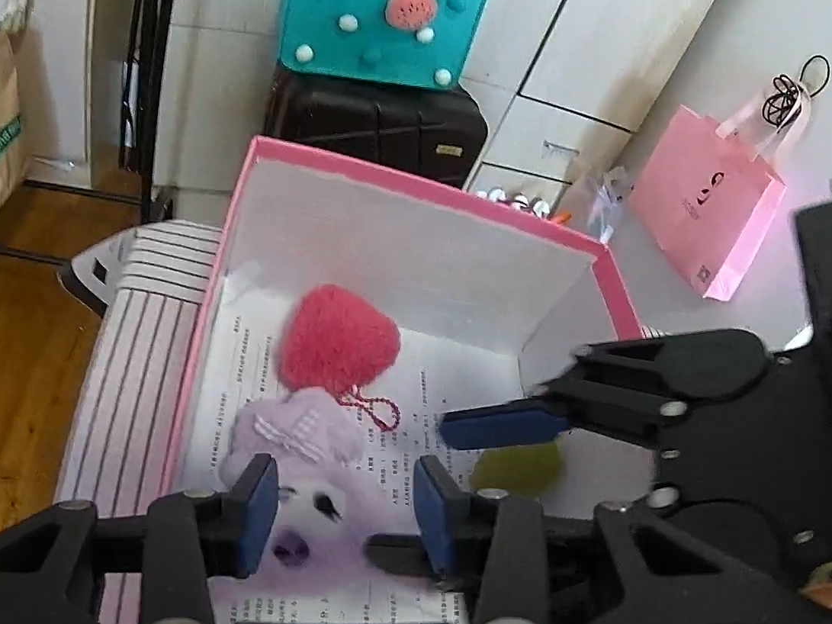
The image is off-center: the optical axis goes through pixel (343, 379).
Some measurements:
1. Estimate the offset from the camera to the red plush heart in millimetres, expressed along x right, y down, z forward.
[-2, 6, 294]
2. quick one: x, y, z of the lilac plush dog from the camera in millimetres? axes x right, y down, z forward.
[-12, 63, 264]
